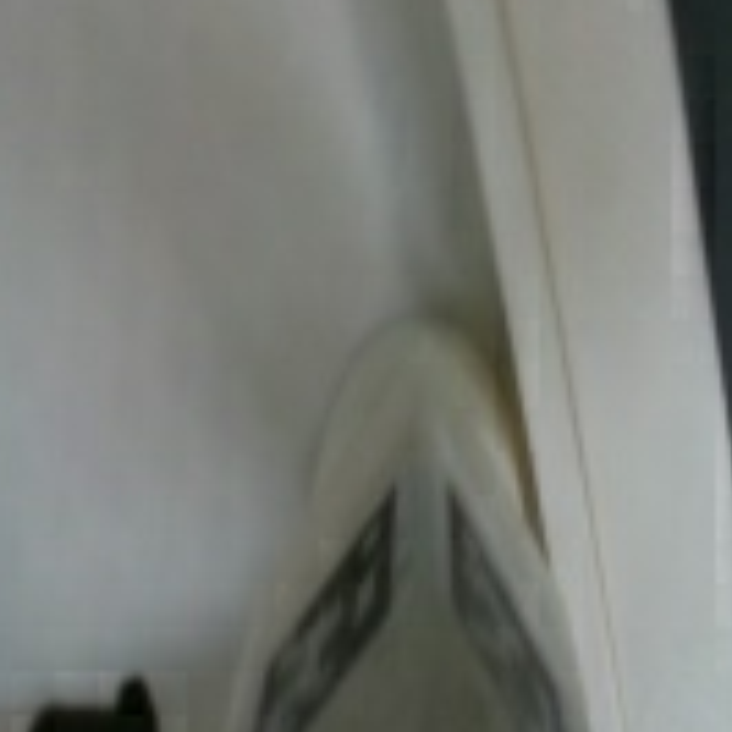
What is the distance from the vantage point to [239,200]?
0.144 metres

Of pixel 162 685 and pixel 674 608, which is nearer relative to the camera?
pixel 674 608

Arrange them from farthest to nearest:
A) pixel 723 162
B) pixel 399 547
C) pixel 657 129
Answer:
1. pixel 723 162
2. pixel 657 129
3. pixel 399 547

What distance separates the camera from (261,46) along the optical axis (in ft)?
0.460

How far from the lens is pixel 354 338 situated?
147 millimetres

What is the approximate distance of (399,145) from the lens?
141mm

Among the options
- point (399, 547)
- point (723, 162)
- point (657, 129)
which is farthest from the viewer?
point (723, 162)

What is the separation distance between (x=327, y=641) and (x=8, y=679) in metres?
0.091

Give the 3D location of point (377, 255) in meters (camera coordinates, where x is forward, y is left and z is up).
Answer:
(0.144, -0.002, 0.010)

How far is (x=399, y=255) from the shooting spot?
0.472 feet

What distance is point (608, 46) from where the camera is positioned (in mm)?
113

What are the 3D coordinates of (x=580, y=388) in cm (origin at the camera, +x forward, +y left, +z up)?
(12.1, -3.0, -0.2)

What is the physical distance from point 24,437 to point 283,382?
0.142 feet

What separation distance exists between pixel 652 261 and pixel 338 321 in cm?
5.3

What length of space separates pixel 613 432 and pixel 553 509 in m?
0.011

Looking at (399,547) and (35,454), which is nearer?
(399,547)

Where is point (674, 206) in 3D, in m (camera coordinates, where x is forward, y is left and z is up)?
(0.115, -0.042, 0.012)

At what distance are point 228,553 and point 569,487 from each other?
0.201ft

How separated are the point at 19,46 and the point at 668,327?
103 mm

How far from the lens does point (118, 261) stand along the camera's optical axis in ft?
0.484

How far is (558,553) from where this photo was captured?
12.6 cm

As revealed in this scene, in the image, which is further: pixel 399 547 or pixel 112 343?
pixel 112 343

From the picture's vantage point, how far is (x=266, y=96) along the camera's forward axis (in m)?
0.141
